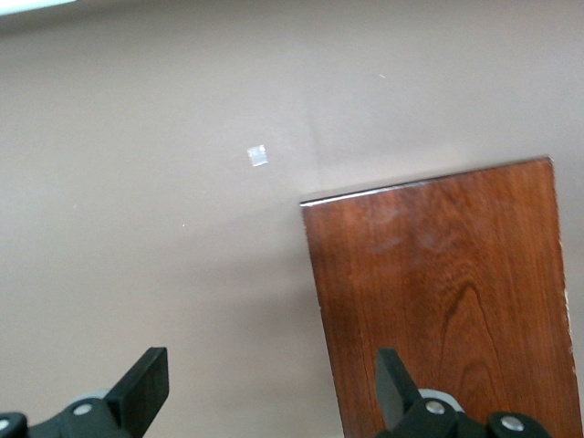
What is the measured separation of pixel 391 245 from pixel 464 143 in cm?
29.0

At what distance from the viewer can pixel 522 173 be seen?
35.0cm

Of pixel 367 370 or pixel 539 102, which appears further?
pixel 539 102

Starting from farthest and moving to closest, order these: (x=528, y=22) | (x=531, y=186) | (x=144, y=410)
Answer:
(x=528, y=22), (x=531, y=186), (x=144, y=410)

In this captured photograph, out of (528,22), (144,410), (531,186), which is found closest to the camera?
(144,410)

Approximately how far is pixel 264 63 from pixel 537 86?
0.420m

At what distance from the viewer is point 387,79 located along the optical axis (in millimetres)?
542

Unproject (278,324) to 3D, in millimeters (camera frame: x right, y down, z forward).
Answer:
(-27, 168, 587)

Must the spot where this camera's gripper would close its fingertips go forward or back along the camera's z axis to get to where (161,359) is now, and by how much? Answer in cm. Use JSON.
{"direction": "back", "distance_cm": 1.9}

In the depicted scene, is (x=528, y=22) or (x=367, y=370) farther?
(x=528, y=22)

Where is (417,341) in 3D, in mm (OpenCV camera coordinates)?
(130, 126, 373)

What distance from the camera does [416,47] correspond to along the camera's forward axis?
0.536 m

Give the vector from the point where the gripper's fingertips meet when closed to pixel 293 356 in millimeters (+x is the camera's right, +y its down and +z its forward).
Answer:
(8, 161, 427)

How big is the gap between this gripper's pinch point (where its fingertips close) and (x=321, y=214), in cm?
21.2

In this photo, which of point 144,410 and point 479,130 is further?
point 479,130

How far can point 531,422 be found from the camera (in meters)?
0.093

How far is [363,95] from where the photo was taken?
1.788 ft

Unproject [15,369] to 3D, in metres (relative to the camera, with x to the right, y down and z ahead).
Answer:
(-0.483, 0.252, 0.607)

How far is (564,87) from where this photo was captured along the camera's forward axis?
0.536m

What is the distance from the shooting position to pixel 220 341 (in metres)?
0.592

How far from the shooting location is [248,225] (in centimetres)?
57.1

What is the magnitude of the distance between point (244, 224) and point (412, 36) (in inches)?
15.29

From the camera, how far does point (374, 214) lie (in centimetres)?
35.9

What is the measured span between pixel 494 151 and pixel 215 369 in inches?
22.63

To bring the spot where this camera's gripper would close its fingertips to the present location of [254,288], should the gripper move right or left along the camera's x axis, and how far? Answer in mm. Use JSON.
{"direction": "left", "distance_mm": 56}

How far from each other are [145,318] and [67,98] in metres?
0.377

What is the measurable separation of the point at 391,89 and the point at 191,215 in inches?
14.67
